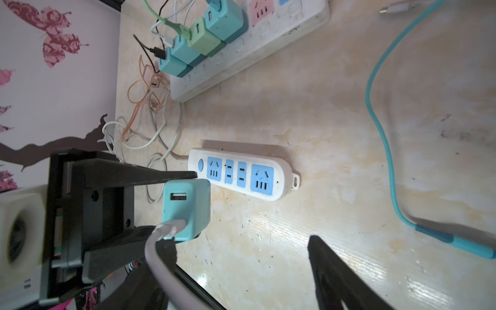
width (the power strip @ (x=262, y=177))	5.2 centimeters.
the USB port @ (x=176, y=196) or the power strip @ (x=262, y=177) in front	The USB port.
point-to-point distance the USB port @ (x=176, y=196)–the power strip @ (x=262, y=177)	12.3 centimeters.
